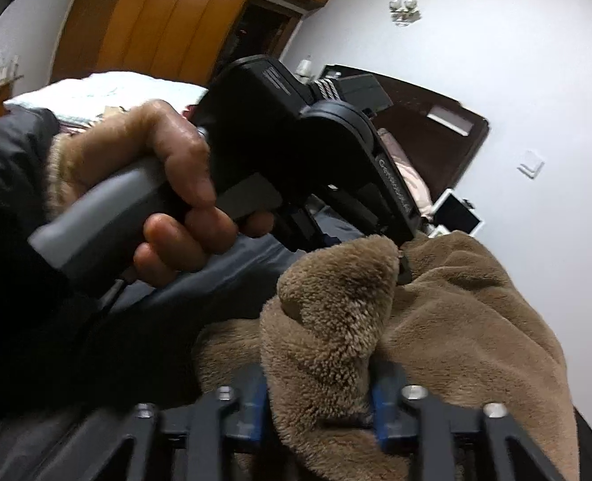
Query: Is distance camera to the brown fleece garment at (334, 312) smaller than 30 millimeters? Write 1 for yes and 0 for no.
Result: 0
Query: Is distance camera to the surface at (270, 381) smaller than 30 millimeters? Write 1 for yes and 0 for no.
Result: 0
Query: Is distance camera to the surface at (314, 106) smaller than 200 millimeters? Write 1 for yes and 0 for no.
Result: 1
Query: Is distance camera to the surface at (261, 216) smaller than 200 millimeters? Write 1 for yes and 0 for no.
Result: 1
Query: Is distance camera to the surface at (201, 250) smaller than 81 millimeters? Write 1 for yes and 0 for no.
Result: 0
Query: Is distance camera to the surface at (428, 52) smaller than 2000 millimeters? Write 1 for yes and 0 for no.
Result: 1
